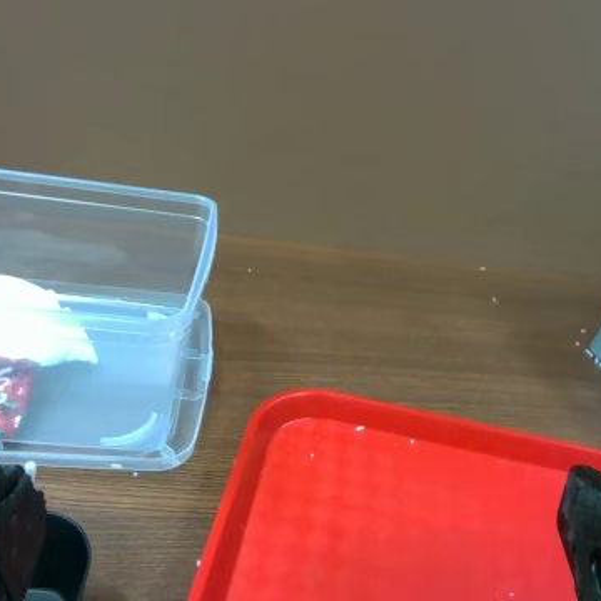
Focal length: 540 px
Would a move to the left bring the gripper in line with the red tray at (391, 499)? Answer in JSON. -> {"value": false}
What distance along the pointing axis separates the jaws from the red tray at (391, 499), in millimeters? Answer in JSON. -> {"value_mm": 166}
